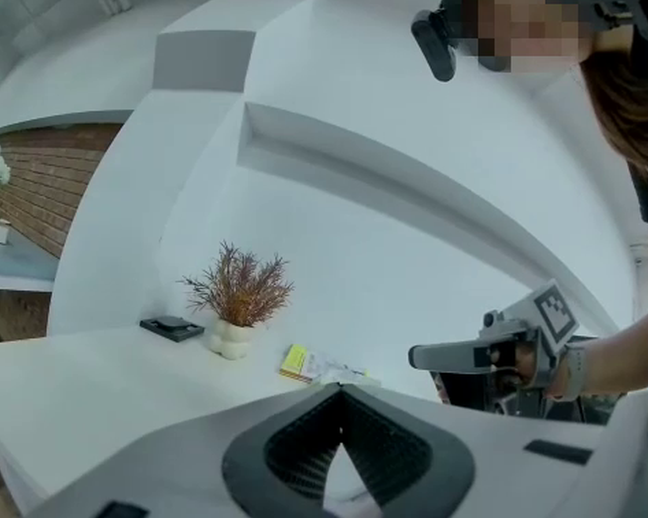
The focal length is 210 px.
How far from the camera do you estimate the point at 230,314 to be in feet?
1.45

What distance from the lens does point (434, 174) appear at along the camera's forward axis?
2.106ft

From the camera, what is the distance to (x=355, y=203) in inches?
28.91

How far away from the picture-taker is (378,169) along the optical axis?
731mm

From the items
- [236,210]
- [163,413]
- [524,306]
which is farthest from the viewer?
[236,210]

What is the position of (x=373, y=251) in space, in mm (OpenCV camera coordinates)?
(172, -28, 713)

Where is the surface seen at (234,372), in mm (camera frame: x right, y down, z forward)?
(-188, 229, 376)

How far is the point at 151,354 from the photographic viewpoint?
302 mm

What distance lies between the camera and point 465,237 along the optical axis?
0.77 metres

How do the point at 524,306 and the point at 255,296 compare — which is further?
the point at 255,296

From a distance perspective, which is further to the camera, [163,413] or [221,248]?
[221,248]

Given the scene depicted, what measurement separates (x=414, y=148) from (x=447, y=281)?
506 mm

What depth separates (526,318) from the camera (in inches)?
5.87

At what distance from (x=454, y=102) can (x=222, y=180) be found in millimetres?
998

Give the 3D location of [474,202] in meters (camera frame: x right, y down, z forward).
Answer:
(0.570, -0.231, 0.673)

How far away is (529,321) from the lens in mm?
145

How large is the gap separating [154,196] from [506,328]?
75.4 cm

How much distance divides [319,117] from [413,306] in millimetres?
717

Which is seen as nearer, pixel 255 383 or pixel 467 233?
pixel 255 383

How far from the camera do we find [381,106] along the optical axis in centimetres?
64.1

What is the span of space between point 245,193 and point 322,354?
606 mm

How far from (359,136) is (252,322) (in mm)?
632

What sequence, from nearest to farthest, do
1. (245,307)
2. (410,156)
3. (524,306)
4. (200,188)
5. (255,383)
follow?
1. (524,306)
2. (255,383)
3. (245,307)
4. (200,188)
5. (410,156)
